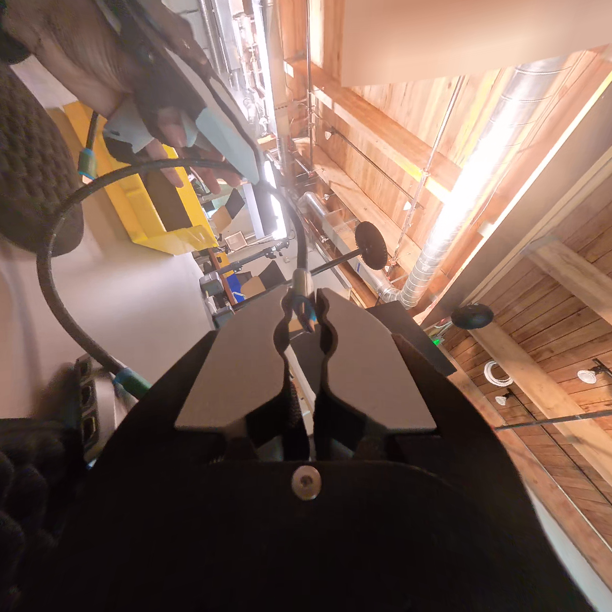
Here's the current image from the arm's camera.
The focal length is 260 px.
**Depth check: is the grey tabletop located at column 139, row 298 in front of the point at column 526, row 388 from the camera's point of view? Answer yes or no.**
Yes.

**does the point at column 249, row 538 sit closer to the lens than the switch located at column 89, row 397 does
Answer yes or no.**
Yes.

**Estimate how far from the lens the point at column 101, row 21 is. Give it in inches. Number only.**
6

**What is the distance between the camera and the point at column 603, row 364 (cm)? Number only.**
233

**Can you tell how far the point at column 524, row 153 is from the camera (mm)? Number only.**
2160

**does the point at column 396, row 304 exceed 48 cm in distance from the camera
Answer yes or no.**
Yes.

